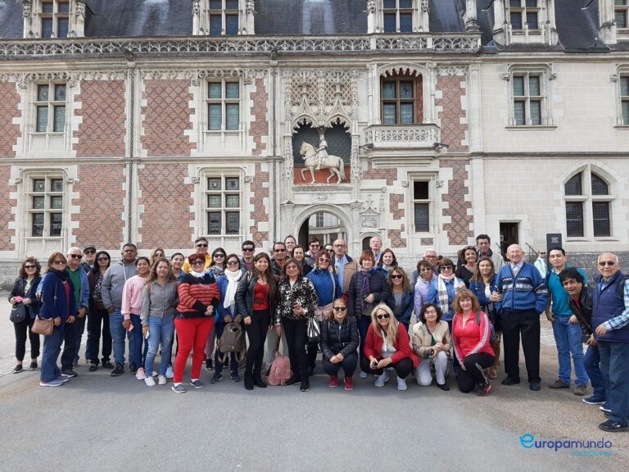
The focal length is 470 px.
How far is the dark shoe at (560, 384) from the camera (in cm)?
578.3
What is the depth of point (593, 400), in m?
4.859
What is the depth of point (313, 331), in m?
5.680
